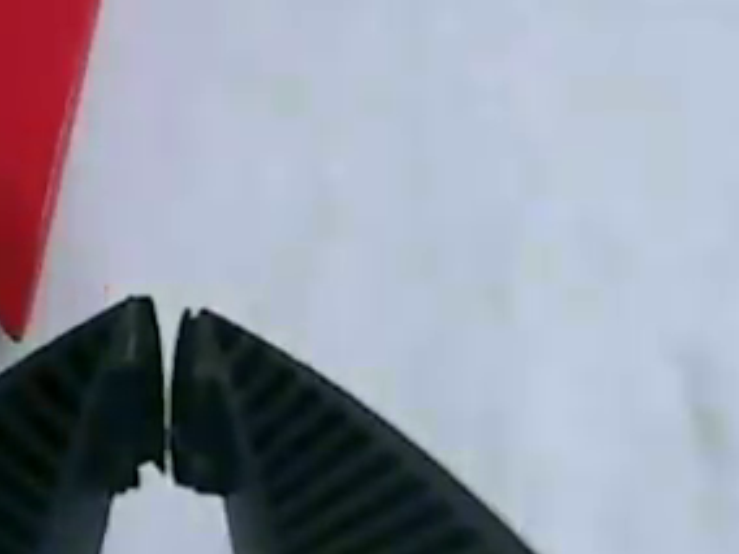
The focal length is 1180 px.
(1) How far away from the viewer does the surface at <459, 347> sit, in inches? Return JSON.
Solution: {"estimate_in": 6.9}
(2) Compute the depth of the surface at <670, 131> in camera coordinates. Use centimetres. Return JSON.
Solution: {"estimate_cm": 17.9}
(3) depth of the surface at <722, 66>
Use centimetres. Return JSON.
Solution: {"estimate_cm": 18.0}
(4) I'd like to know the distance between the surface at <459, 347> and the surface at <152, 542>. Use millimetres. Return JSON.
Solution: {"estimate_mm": 52}
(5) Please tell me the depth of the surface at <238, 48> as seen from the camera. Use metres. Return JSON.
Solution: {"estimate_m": 0.167}
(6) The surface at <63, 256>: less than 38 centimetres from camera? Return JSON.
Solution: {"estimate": true}
